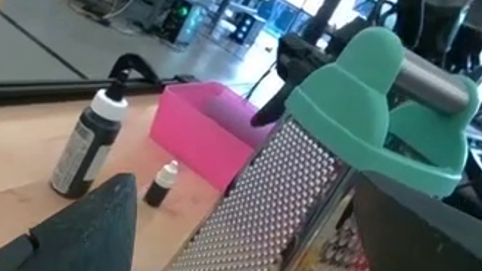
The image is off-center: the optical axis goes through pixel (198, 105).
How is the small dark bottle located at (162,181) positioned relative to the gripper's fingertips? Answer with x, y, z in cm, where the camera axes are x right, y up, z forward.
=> (-4.5, -5.5, 35.4)
